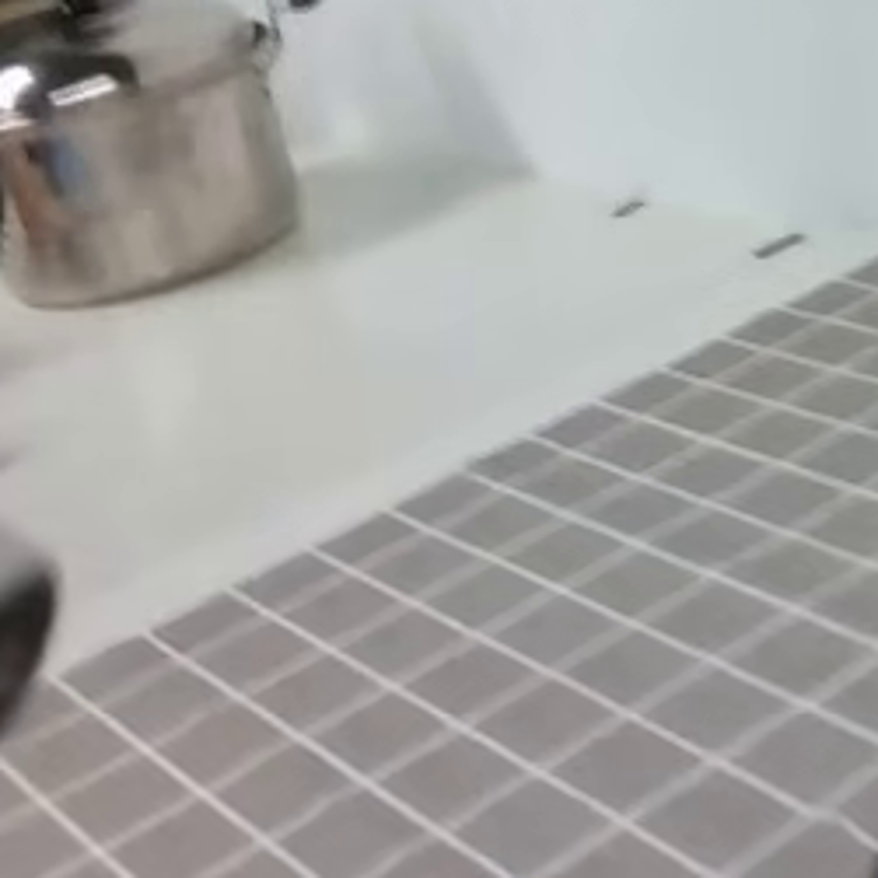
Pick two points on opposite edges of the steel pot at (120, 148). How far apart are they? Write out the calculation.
Physical size ≈ 18.4 cm
Opposite edges: (99, 14), (160, 287)
Size in the image = √((160 − 99)² + (287 − 14)²) = 280 px
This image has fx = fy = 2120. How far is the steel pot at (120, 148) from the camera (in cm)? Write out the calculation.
Distance from the camera = focal length × physical size / size in the image = 2120 × 18.4 / 280 = 139.3 cm
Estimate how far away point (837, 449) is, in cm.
86.8
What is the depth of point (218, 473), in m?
0.991
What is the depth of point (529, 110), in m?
1.341
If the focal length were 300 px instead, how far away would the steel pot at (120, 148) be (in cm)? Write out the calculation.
Distance from the camera = focal length × physical size / size in the image = 300 × 18.4 / 280 = 19.7 cm
